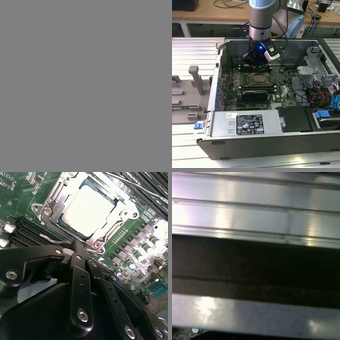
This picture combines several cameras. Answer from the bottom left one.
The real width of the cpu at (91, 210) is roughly 0.044 m.
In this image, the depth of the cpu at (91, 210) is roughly 0.146 m.
